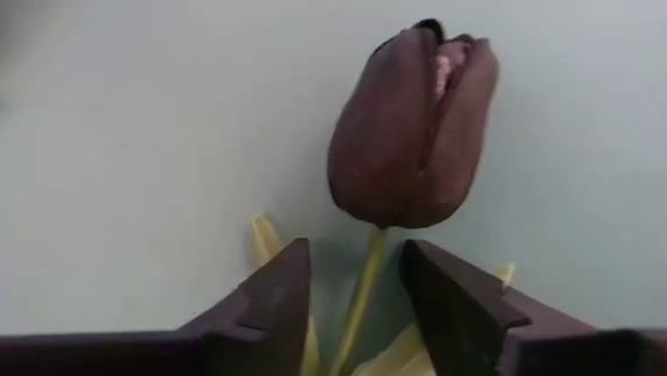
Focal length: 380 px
Could you tell me how far apart the point at (311, 323) and the point at (137, 87) really are? In m, please. Reply in plain English.
In the real scene, the point at (311, 323) and the point at (137, 87) are separated by 0.081 metres, point to point.
how far between the point at (289, 348) and the point at (514, 12)
In m, please. Reply in plain English.
The estimated distance from the point at (514, 12) to the point at (289, 348) is 0.088 metres.
Quick one: the point at (334, 94) or the point at (479, 298), which is farther out from the camera? Reply in plain English.
Between the point at (479, 298) and the point at (334, 94), the object deeper in the scene is the point at (334, 94).
Estimate the camera's range to the point at (514, 12). In m, please. Reply in plain English.
From where the picture was taken, the point at (514, 12) is about 0.087 metres away.
I'd like the distance from the camera to the point at (48, 219). In m, please. Reply in plain English.
In this image, the depth of the point at (48, 219) is roughly 0.116 metres.
which of the point at (137, 87) and the point at (289, 348) does the camera see from farther away
Reply in plain English.
For the point at (137, 87) versus the point at (289, 348), the deeper object is the point at (137, 87).
